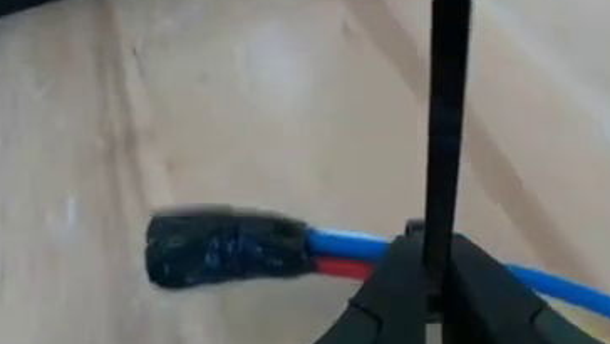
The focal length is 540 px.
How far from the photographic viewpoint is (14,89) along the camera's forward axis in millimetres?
233

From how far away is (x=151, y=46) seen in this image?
0.23 meters

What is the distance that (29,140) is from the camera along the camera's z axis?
0.21 meters

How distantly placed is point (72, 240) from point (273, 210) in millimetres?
63

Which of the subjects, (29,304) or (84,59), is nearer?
(29,304)

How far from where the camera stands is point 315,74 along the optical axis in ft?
0.67

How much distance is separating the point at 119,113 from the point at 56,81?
40 mm

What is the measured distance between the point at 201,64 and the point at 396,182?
0.320 ft

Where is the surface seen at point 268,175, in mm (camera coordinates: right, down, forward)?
(-11, 1, 178)

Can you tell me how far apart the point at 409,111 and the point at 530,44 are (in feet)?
0.18

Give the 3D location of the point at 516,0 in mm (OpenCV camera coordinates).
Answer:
(84, -68, 205)

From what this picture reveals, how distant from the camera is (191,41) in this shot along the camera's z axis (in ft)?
0.76

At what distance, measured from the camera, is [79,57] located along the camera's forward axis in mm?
239

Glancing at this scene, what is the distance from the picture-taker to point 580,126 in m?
0.16

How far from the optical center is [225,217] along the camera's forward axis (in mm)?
136

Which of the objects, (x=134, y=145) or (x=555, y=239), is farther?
(x=134, y=145)

